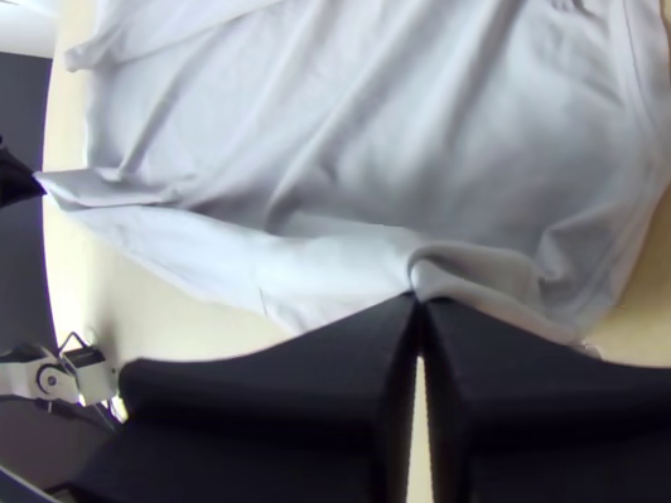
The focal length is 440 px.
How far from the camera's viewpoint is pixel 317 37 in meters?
0.249

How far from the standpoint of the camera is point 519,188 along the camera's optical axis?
0.190 meters

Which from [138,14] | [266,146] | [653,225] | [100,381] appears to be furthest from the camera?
[100,381]

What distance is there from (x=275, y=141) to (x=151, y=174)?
0.539 feet

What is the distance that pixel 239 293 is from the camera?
307 millimetres

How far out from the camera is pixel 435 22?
198mm

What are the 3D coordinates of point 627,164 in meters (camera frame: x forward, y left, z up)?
(0.158, -0.128, 0.036)

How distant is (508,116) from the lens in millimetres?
186

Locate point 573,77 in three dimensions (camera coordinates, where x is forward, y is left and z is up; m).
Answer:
(0.166, -0.108, 0.079)

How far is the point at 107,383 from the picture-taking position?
0.536 metres

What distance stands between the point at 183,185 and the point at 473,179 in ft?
0.784

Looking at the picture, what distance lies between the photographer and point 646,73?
5.81 inches

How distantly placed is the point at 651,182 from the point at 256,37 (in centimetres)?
27.0

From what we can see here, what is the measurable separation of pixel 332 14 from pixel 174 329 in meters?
0.317

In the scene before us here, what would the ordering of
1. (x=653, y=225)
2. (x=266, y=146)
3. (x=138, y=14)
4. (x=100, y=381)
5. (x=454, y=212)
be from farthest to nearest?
(x=100, y=381) → (x=138, y=14) → (x=266, y=146) → (x=454, y=212) → (x=653, y=225)

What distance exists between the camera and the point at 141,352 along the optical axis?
46.1 centimetres

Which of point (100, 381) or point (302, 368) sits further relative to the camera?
point (100, 381)

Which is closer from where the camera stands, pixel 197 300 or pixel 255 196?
pixel 255 196

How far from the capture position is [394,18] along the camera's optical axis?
212 millimetres

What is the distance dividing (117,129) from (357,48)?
0.321 metres

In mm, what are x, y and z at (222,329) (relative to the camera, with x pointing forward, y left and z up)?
(352, 95, -66)

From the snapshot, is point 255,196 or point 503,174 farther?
point 255,196

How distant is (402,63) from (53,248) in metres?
0.692
